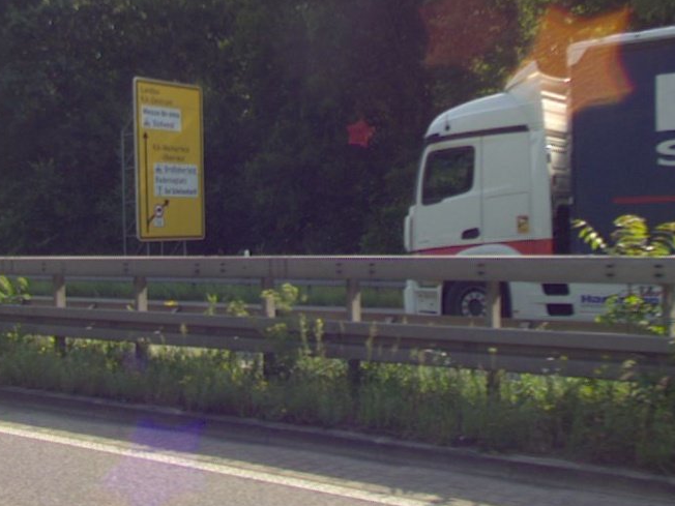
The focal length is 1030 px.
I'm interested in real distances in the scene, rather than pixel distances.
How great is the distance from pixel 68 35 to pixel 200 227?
114 feet

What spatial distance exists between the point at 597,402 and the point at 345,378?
74.2 inches

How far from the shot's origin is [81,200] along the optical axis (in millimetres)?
61352

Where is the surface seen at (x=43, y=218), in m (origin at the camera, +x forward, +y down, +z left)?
(61.13, -1.99, 17.83)

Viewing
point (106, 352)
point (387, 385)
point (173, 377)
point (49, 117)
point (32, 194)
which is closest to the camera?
point (387, 385)

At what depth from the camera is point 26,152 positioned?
6292 cm

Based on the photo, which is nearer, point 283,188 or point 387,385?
point 387,385

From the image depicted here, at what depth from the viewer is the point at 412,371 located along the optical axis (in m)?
7.70

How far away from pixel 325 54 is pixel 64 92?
25.0 metres

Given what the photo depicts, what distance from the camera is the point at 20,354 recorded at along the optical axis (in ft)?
34.6

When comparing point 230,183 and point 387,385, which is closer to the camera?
point 387,385

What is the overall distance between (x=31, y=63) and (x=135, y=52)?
793cm

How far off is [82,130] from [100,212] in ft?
16.3

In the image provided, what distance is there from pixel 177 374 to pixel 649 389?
4233 millimetres

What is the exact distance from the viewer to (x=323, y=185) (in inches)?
1722

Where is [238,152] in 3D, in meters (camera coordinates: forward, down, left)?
(49.95, -4.78, 4.90)

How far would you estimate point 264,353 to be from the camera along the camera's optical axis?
9230 millimetres

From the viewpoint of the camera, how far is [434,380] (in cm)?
786

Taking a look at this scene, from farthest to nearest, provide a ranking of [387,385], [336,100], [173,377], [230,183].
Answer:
[230,183] → [336,100] → [173,377] → [387,385]

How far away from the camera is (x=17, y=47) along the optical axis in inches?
2371

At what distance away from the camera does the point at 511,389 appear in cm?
812

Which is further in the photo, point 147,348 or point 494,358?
point 147,348

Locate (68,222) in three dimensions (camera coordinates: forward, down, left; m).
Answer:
(62.28, -1.82, 16.62)
